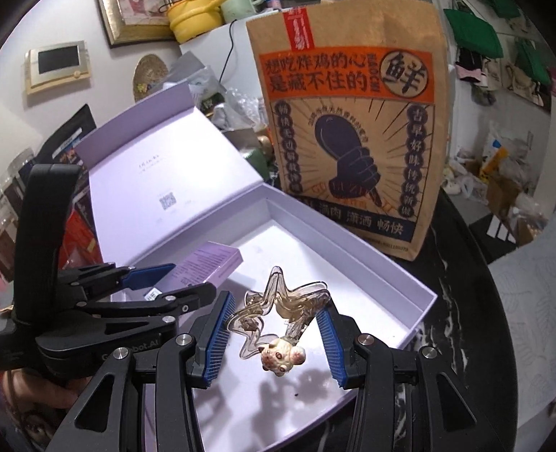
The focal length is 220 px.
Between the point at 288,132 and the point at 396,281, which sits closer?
the point at 396,281

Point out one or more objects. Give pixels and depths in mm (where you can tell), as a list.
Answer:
- box (417, 316)
- clear star-shaped hair clip (290, 305)
- dark marble-patterned table (460, 316)
- cream animal charm (281, 356): 82 mm
- tall brown paper bag (352, 136): 161 mm

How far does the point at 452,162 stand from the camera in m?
1.339

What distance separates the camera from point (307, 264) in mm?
225

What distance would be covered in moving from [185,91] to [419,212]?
0.381m

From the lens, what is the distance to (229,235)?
0.879 feet

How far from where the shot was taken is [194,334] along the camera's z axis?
7.8cm

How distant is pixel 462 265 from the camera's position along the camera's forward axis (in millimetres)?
173

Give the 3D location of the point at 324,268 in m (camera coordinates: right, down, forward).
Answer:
(0.047, 0.042, 0.216)

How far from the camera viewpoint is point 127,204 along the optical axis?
0.239 m

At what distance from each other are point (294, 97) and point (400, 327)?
0.690ft

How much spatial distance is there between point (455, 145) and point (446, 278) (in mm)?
1864

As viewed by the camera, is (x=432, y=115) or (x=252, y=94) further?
(x=252, y=94)

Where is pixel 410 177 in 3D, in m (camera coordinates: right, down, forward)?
(0.103, -0.039, 0.148)

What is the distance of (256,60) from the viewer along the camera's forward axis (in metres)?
0.151

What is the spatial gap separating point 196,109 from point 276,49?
0.801 feet

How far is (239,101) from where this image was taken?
0.370 m

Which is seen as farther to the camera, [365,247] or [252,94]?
[252,94]
